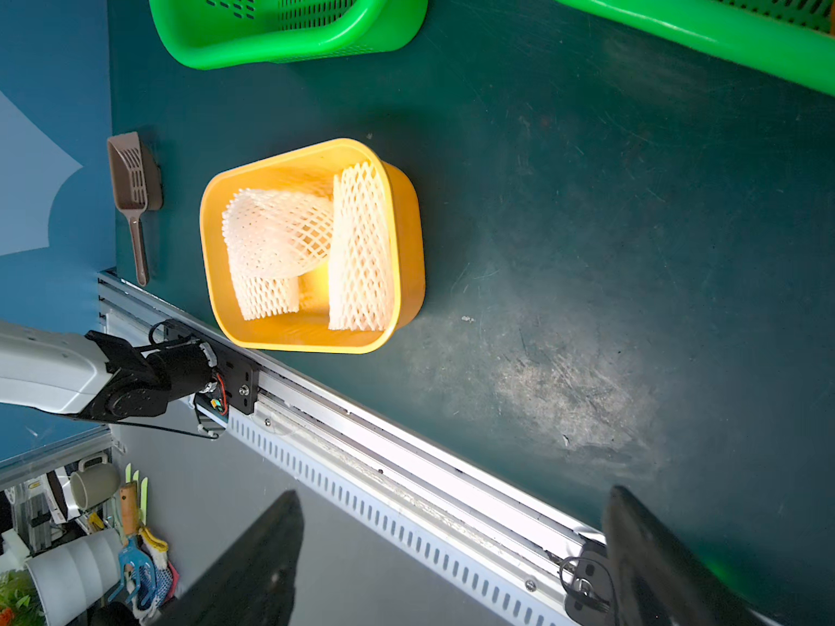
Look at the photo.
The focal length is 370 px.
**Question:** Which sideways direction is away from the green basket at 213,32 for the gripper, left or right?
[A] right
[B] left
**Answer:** A

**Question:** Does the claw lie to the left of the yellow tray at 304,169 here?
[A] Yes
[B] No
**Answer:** B

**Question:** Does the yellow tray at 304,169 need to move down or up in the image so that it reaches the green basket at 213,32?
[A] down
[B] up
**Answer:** B

